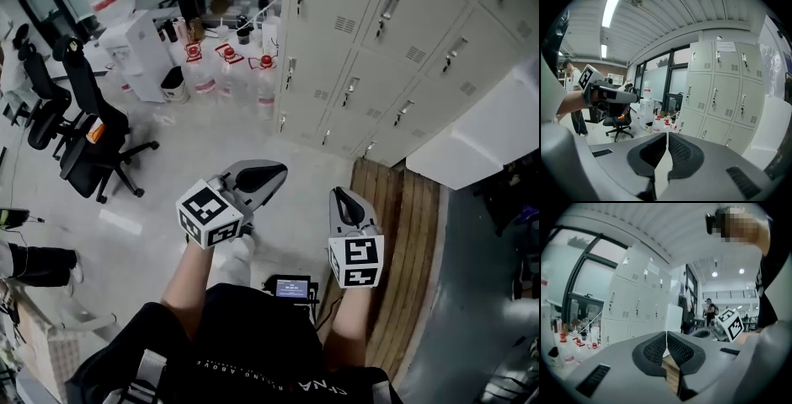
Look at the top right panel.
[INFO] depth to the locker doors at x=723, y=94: 0.47 meters
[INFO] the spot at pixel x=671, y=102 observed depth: 1.90 meters
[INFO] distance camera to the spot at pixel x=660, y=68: 2.15 meters
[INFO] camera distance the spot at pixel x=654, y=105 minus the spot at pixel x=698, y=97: 1.84 meters
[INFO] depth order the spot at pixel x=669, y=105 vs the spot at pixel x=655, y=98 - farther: the spot at pixel x=655, y=98
